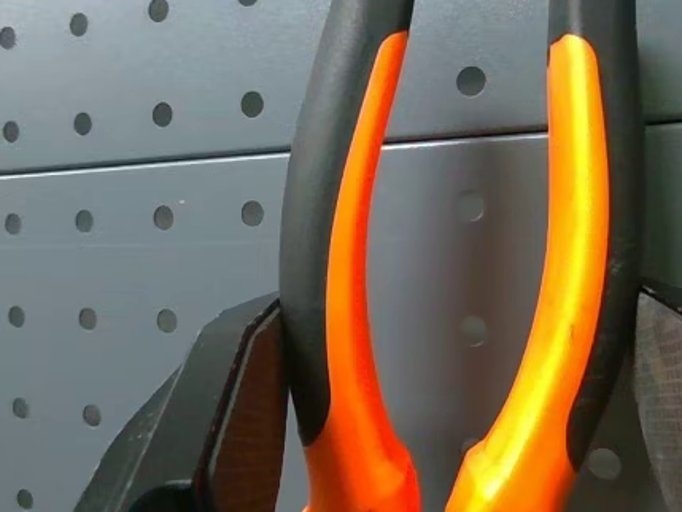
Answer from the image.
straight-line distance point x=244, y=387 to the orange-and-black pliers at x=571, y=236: 46 millimetres.
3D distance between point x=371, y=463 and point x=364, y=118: 47 millimetres.
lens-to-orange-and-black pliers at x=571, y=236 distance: 82 millimetres.
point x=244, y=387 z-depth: 73 millimetres.
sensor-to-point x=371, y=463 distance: 85 millimetres.
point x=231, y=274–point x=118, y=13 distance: 72 millimetres.
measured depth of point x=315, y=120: 85 millimetres.
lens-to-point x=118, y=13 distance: 159 millimetres.
